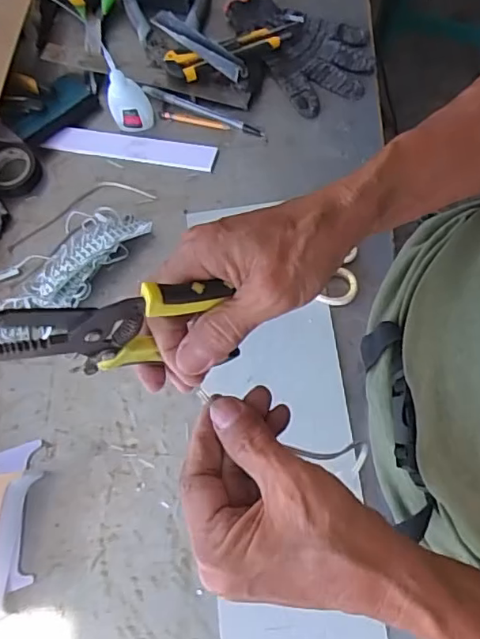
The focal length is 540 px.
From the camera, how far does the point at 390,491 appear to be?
42.7cm

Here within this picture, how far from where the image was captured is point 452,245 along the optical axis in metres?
0.358

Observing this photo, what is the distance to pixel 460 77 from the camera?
158.3 cm

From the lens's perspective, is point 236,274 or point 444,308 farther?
point 444,308

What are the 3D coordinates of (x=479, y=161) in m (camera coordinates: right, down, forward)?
(0.153, -0.101, 0.328)

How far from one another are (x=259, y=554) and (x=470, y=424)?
5.40 inches

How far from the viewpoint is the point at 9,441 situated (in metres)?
0.557

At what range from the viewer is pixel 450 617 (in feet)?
0.829

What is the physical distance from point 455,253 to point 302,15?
46.4 cm

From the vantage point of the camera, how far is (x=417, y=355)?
0.341m

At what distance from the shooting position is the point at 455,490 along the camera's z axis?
1.031 feet

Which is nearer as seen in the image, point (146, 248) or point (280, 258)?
point (280, 258)

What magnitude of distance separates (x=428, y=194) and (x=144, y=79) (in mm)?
442

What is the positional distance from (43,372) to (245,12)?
48.6 centimetres

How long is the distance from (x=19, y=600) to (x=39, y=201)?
399 millimetres

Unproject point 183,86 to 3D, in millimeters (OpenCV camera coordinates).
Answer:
(-65, -276, 634)

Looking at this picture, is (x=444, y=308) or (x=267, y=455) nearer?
(x=267, y=455)

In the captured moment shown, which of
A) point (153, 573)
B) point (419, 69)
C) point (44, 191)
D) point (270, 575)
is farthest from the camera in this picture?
point (419, 69)

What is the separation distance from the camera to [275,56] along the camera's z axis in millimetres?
637

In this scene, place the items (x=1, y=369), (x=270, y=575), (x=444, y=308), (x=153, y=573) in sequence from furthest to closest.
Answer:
(x=1, y=369) > (x=153, y=573) > (x=444, y=308) > (x=270, y=575)

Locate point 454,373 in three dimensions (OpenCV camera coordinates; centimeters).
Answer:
(12.5, 3.1, 30.9)

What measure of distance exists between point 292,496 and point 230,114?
49.6 cm

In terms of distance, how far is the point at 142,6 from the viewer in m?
0.696
